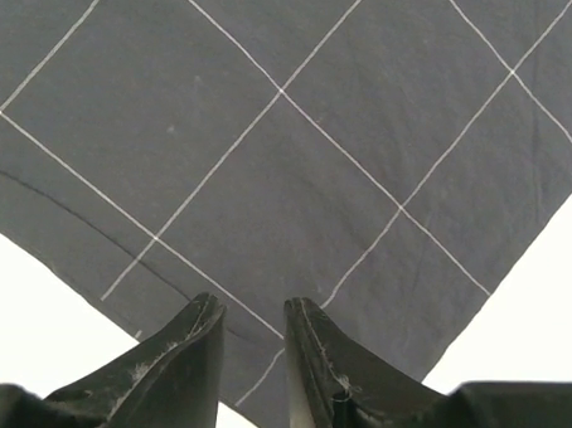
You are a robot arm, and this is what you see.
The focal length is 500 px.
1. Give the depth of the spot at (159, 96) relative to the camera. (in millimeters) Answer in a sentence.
The range from the camera to the spot at (159, 96) is 232 mm.
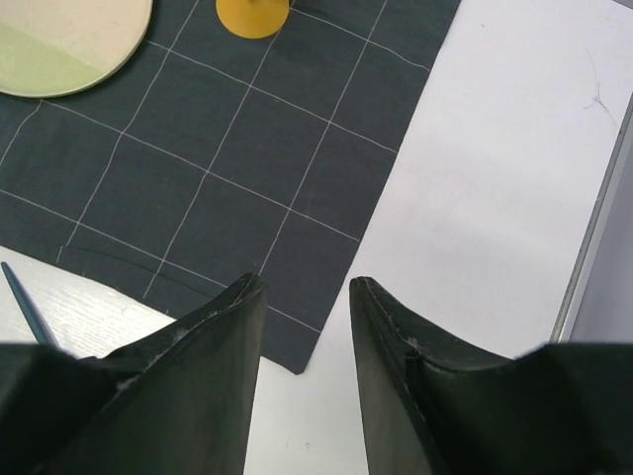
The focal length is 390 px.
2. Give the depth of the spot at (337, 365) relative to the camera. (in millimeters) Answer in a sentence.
The range from the camera to the spot at (337, 365) is 364 mm.
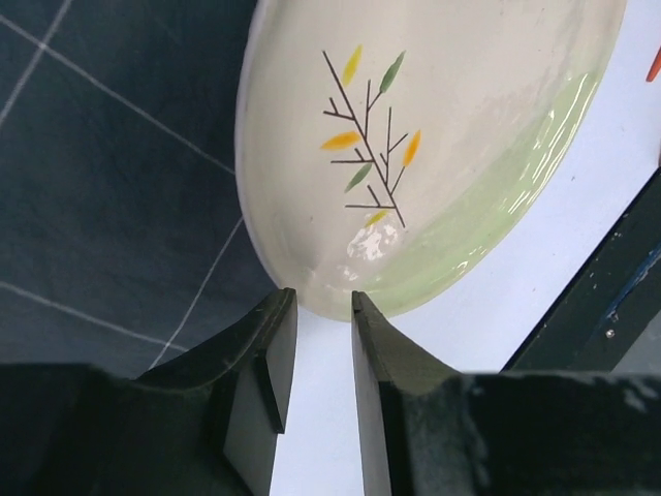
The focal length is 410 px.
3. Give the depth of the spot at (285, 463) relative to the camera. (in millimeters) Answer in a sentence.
The range from the camera to the spot at (285, 463) is 262 mm.
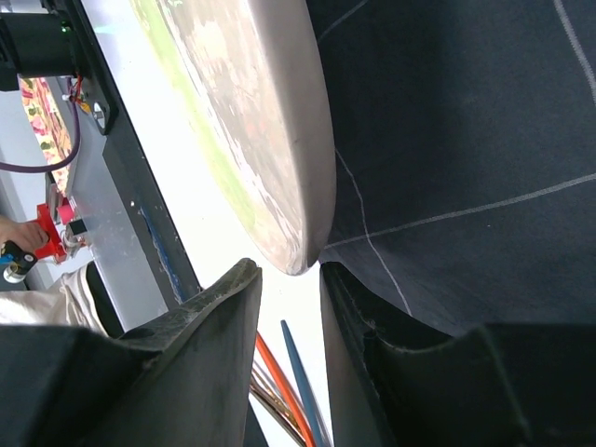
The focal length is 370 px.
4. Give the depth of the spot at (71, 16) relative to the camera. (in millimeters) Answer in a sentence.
The range from the camera to the spot at (71, 16) is 380 mm.
